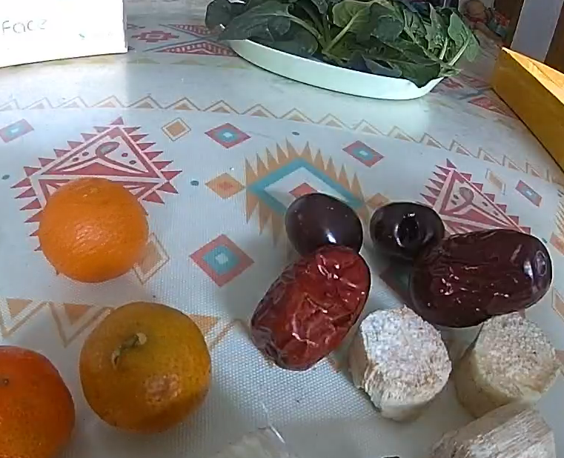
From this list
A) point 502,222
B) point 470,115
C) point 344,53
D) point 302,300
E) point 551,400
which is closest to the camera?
point 302,300

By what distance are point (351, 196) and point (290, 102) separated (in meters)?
0.093

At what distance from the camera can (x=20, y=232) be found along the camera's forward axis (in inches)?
6.12

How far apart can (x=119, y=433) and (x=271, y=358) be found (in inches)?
1.87

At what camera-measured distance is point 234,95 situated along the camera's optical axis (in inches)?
10.53

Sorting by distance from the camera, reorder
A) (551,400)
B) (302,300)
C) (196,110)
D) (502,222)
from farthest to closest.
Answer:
(196,110) > (502,222) > (551,400) > (302,300)

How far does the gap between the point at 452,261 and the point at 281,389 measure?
0.220 feet

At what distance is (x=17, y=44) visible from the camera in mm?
264

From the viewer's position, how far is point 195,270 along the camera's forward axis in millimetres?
156

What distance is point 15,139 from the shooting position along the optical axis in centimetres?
20.5

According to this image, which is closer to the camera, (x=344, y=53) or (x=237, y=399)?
(x=237, y=399)

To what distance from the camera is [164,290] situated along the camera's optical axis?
0.480 feet

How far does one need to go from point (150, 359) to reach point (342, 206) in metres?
0.090

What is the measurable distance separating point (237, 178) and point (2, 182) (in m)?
0.106

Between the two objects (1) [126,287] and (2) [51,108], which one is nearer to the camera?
(1) [126,287]

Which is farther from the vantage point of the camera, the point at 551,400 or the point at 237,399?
the point at 551,400

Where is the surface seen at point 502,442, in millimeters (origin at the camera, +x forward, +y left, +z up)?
(97, -59, -49)

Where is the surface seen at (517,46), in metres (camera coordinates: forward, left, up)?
(2.602, -1.624, 1.279)

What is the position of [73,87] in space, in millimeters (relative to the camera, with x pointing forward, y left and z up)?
(255, 123, 94)

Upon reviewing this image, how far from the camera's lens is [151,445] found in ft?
0.348

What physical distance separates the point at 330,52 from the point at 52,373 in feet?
0.910

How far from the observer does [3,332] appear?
122 mm

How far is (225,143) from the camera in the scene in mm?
223
